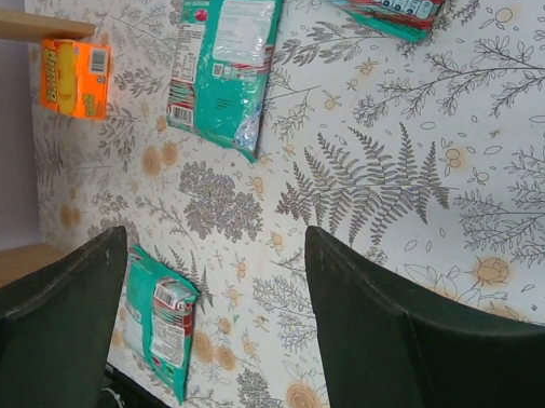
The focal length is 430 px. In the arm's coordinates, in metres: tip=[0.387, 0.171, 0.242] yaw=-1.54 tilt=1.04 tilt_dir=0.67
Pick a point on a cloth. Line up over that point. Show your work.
Cloth: at (215, 242)
Where the gripper would land: (438, 183)
Error right in the image ≈ -0.233 m
Error up in the image ≈ -0.087 m
Image right, in the arm's axes = (cos(yaw), sin(yaw)) = (cos(-1.54), sin(-1.54)) = (0.031, -1.000)
Image up, in the arm's axes = (-sin(yaw), cos(yaw)) = (1.000, 0.031)
Move = error right · image right + error up · image up = -0.233 · (0.031, -1.000) + (-0.087) · (1.000, 0.031) = (-0.094, 0.230) m
Goal = tip + move = (0.387, 0.171) + (-0.094, 0.230) = (0.293, 0.401) m
Distance to move = √((-0.094)² + 0.230²) = 0.248 m
Lined up already (within 0.02 m)? 0.248 ≥ 0.02, so no
